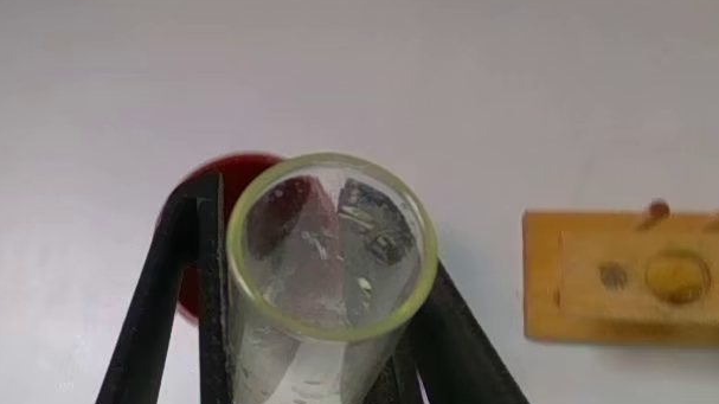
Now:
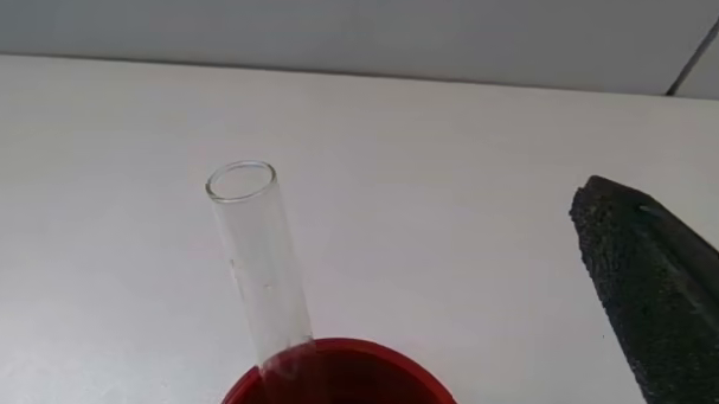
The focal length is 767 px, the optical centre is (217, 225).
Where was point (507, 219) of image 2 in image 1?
[389, 67]
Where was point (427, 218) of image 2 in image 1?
[327, 74]
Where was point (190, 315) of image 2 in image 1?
[151, 171]
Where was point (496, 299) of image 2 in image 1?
[382, 129]
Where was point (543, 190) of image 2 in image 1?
[416, 40]
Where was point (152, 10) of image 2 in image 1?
out of view
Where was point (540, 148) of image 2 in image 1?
[414, 7]
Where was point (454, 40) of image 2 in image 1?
out of view
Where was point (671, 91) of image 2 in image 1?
out of view
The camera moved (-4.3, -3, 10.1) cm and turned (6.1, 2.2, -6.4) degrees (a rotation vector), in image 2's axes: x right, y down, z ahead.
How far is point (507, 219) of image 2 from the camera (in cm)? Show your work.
Same point in image 1: (389, 67)
Lens distortion: small
With the camera's turn undone = (389, 67) rotated by (-6.1, -2.2, 6.4) degrees = (368, 169)
Disparity in x = 368 - 507 = -139 px
Pixels from centre = 368 - 217 = 151 px
Depth = (focal length * move right - pixels from centre * move ahead) / disparity = (767 * (-4.3) - 151 * 10.1) / (-139) = (-3298.1 - 1525.1) / (-139) = -4823.2 / (-139) = 34.7 cm
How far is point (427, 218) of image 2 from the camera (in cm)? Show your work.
Same point in image 1: (327, 74)
Lens distortion: small
With the camera's turn undone = (327, 74) rotated by (-6.1, -2.2, 6.4) degrees = (307, 169)
Disparity in x = 307 - 427 = -120 px
Pixels from centre = 307 - 217 = 90 px
Depth = (focal length * move right - pixels from centre * move ahead) / disparity = (767 * (-4.3) - 90 * 10.1) / (-120) = (-3298.1 - 909) / (-120) = -4207.1 / (-120) = 35.1 cm
